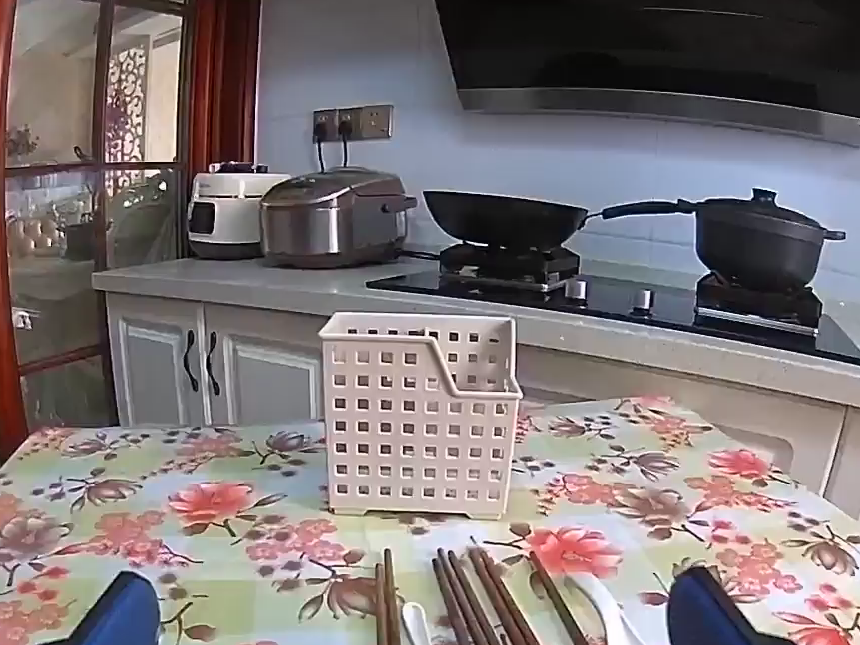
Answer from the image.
**Which side of the frame should the arm head for if it wants to touch the black pot near (x=762, y=245): right or left?**
right

**Sharing only one half of the picture, right or left, which half would mostly show the black pot near (x=762, y=245)?**
right

